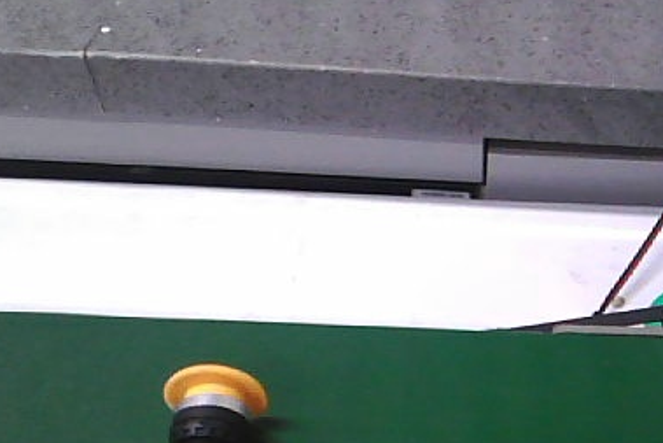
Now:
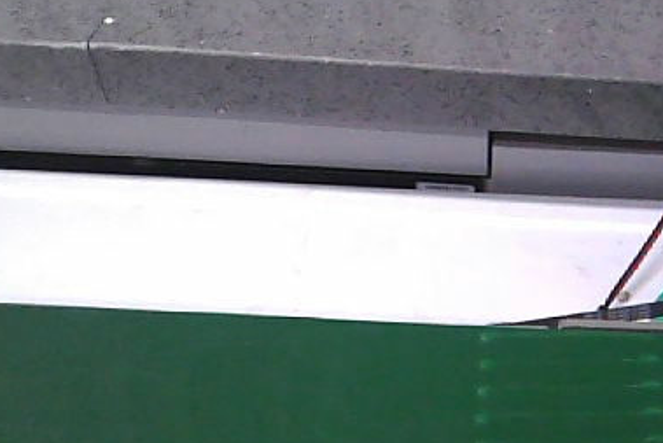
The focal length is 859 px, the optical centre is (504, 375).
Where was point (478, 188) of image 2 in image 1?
[473, 195]
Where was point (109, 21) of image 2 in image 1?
[105, 30]
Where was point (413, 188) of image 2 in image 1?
[409, 195]
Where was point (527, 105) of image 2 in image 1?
[522, 113]
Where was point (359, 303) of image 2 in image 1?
[355, 310]
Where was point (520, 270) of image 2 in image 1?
[515, 276]
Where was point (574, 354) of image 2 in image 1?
[569, 359]
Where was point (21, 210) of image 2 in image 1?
[18, 218]
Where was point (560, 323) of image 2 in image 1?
[555, 328]
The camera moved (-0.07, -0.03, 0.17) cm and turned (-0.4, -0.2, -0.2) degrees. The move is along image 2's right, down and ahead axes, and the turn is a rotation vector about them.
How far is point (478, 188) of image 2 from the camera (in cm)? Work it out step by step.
Same point in image 1: (473, 195)
Lens distortion: small
Corrected for the turn = (473, 195) rotated by (0.4, 0.2, 0.2) degrees = (477, 189)
Disparity in x = 477 - 478 = -1 px, too small to triangulate
Estimated depth ≈ 57.7 cm
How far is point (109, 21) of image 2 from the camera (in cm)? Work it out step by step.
Same point in image 1: (105, 30)
Lens distortion: small
Corrected for the turn = (105, 30) rotated by (0.4, 0.2, 0.2) degrees = (109, 22)
Disparity in y = 22 - 21 = 1 px, too small to triangulate
Estimated depth ≈ 50.5 cm
